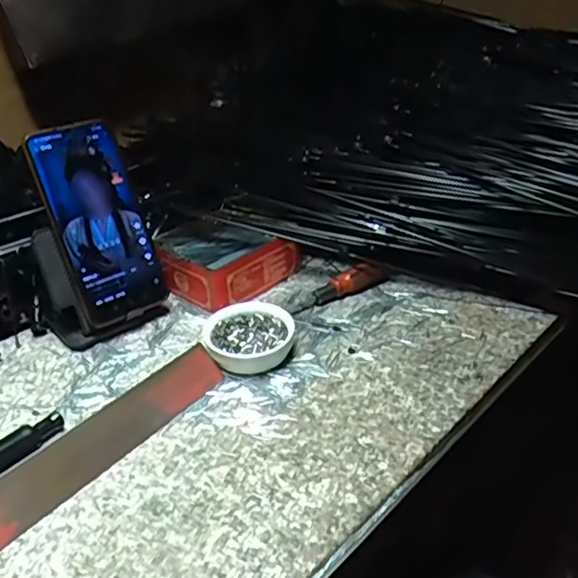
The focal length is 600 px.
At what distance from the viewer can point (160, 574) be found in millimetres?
330

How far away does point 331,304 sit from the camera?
563 millimetres

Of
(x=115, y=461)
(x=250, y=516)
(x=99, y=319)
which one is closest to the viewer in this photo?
(x=250, y=516)

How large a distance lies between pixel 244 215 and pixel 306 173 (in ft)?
0.252

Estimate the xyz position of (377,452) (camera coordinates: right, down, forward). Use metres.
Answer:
(0.059, 0.109, 0.400)

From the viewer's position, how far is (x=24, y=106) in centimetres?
73.1

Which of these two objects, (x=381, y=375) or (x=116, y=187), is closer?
(x=381, y=375)

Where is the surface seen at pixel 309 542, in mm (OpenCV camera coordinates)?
(11, 145, 342)

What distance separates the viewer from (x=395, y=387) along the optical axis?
45.6cm

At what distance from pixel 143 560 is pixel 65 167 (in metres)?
0.319

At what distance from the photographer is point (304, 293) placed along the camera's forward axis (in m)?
0.581

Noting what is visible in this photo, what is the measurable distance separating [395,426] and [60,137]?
1.167 feet

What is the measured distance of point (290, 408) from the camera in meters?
0.441

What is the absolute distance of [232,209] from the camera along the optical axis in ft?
2.025

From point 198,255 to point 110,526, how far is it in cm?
29.0

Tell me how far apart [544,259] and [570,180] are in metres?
0.071

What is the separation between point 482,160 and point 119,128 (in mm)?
432

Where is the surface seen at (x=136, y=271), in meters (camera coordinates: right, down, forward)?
(-0.136, -0.016, 0.533)

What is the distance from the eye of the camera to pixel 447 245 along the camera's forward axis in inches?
21.38

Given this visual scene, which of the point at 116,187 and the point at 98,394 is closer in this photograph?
the point at 98,394

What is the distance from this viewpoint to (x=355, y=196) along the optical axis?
58.2 centimetres

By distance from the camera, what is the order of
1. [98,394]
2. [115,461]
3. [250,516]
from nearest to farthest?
[250,516] < [115,461] < [98,394]

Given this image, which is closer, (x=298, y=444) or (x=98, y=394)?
(x=298, y=444)
